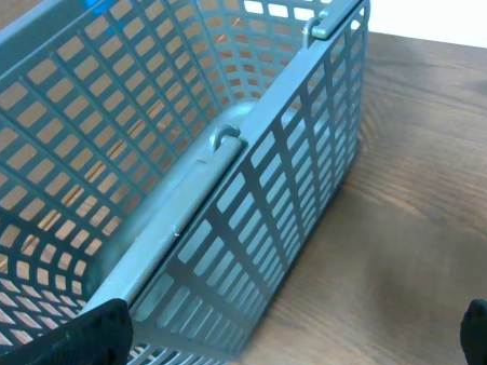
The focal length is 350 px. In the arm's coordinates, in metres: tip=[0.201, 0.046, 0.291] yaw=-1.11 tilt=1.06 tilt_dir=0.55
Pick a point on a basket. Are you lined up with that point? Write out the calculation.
Basket: at (153, 117)
Spot straight below the gripper: below the image
Offset right in the image: about -0.216 m
Offset up in the image: about 0.312 m
Image right, in the arm's axes = (cos(yaw), sin(yaw)) = (cos(-1.11), sin(-1.11)) = (0.445, -0.896)
Image up, in the arm's axes = (-sin(yaw), cos(yaw)) = (0.896, 0.445)
Move = offset right * image right + offset up * image up = -0.216 * (0.445, -0.896) + 0.312 * (0.896, 0.445) = (0.183, 0.332) m
Target = tip + move = (0.201, 0.046) + (0.183, 0.332) = (0.384, 0.378) m
Distance to move = sqrt(0.183^2 + 0.332^2) = 0.379 m
Lined up (within 0.02 m)? 0.379 >= 0.02, so no
